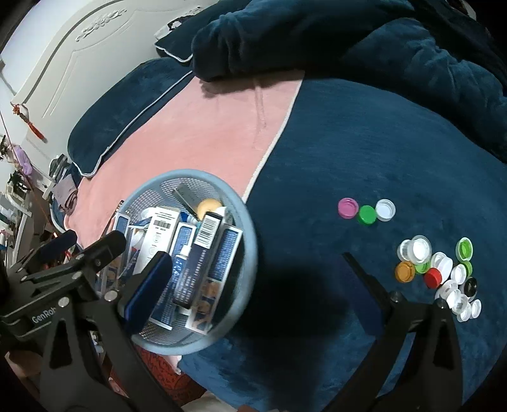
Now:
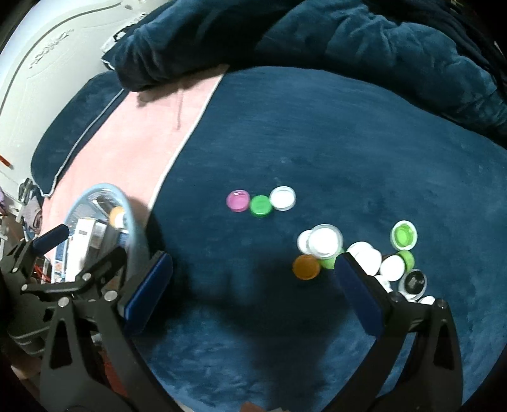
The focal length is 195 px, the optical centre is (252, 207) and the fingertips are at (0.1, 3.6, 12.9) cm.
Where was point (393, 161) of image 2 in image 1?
[458, 188]
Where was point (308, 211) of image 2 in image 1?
[403, 223]
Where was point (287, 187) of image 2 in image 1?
[389, 200]
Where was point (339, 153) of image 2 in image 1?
[421, 175]
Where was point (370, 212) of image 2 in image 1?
[443, 229]
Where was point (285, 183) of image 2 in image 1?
[386, 197]
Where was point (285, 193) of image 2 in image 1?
[387, 206]
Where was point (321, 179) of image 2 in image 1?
[410, 197]
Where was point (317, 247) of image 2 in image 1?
[416, 255]
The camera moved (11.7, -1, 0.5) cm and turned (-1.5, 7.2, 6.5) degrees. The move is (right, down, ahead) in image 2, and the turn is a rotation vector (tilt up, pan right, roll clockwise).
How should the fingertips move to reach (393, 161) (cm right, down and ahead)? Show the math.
In image 1: (458, 188)
Lens distortion: too large to triangulate
Depth ≈ 22.8 cm
Right of the camera ≈ 20.9 cm
Down from the camera ≈ -6.9 cm
Offset = (right, down, depth) − fingertips = (20.9, -6.9, 22.8) − (0.1, 3.6, 12.9) = (20.8, -10.5, 9.9) cm
Between the fingers? no
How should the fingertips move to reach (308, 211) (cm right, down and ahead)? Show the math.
In image 1: (403, 223)
Lens distortion: too large to triangulate
Depth ≈ 23.4 cm
Right of the camera = (x − centre x) × depth ÷ focal length = (308 − 252) × 23.4 ÷ 195 = 6.7 cm
Down from the camera = (y − centre y) × depth ÷ focal length = (211 − 207) × 23.4 ÷ 195 = 0.5 cm
Offset = (right, down, depth) − fingertips = (6.7, 0.5, 23.4) − (0.1, 3.6, 12.9) = (6.6, -3.1, 10.5) cm
Between the fingers? no
